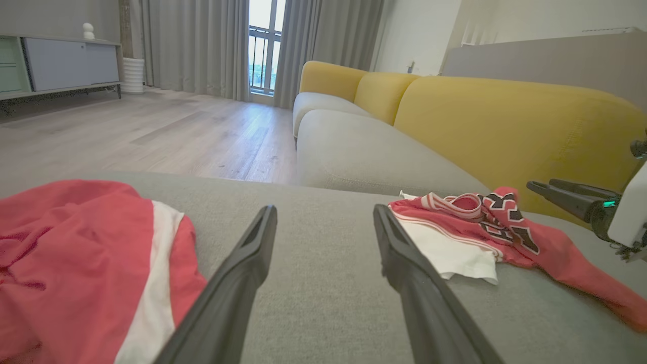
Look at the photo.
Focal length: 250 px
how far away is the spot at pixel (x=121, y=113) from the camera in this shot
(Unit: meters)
That's 1.867 meters.
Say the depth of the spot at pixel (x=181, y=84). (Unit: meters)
3.214 meters, roughly.
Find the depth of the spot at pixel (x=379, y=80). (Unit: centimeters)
That's 197.8 centimeters.
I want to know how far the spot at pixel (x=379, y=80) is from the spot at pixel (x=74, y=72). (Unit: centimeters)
228.8 centimeters or so.
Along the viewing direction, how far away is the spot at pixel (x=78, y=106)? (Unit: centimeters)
The depth is 181.8 centimeters.
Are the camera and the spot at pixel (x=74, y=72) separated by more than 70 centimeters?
yes
